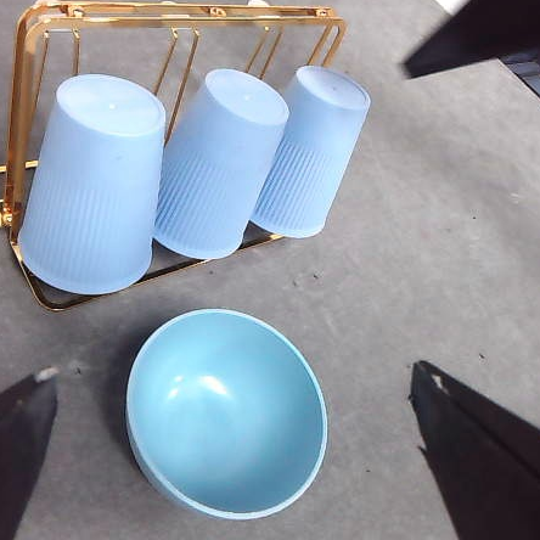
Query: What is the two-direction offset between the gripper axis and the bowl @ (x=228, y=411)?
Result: Move 0.2 in to the left and 6.0 in down.
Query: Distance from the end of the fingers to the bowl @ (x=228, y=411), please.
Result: Roughly 9.7 in.
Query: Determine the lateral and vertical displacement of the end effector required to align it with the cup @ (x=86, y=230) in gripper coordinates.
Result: The in-plane displacement from the gripper axis to the cup @ (x=86, y=230) amounts to 3.2 in to the left and 1.0 in down.
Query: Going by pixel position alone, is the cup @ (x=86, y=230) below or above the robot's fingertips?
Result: In the photo, the cup @ (x=86, y=230) is above the robot's fingertips.
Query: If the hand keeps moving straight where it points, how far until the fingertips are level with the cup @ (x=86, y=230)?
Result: 7.0 in forward.
